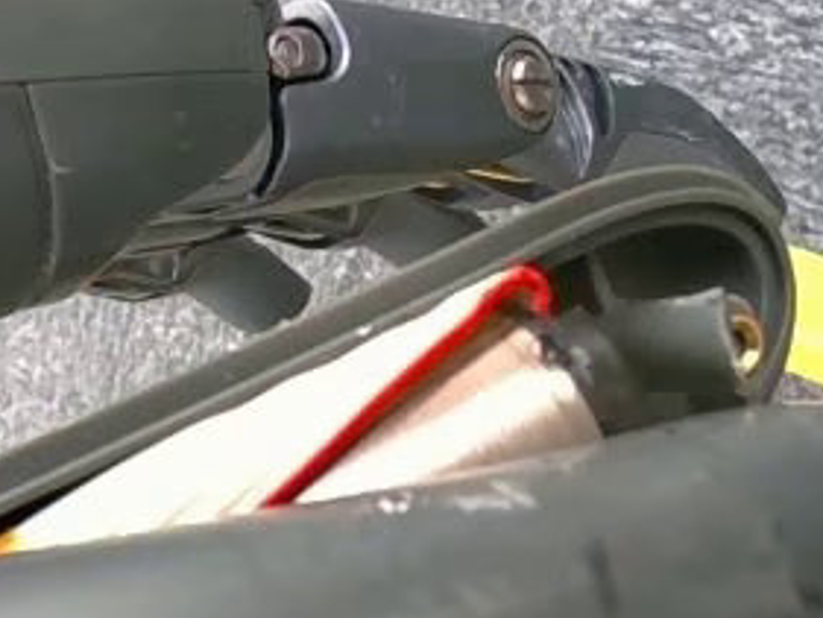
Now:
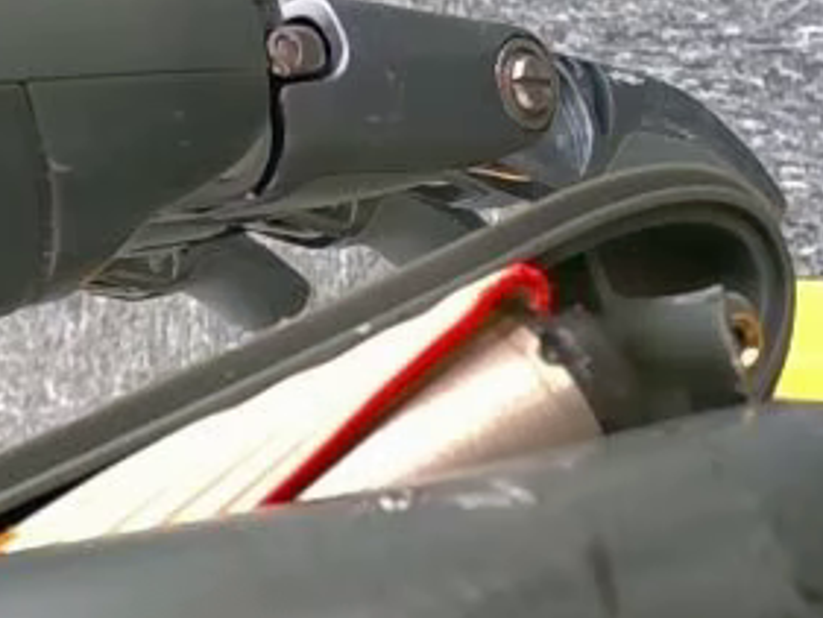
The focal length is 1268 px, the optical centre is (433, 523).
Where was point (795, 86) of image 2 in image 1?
out of view
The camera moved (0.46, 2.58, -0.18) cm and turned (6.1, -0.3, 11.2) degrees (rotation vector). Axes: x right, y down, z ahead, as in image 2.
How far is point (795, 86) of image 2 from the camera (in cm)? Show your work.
Same point in image 1: out of view, so can't triangulate
Estimated depth ≈ 62.1 cm
